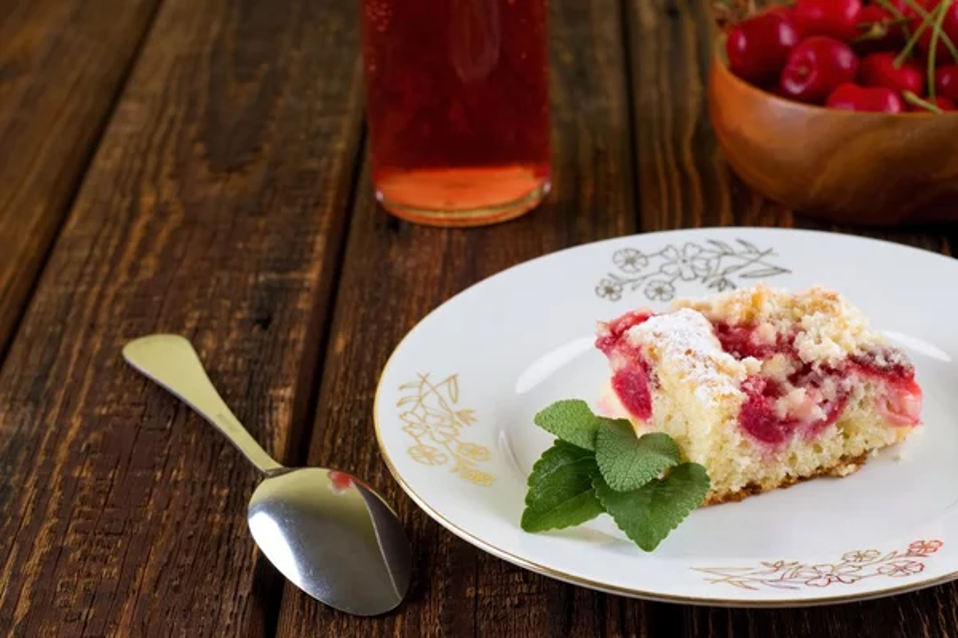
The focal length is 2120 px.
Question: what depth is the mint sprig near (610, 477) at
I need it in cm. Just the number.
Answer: 51.7

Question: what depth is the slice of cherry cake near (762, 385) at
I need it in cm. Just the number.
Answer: 54.5

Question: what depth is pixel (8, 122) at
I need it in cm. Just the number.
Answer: 79.0

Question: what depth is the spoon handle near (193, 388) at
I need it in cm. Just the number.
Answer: 61.3

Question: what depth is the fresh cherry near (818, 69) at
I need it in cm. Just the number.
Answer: 66.8

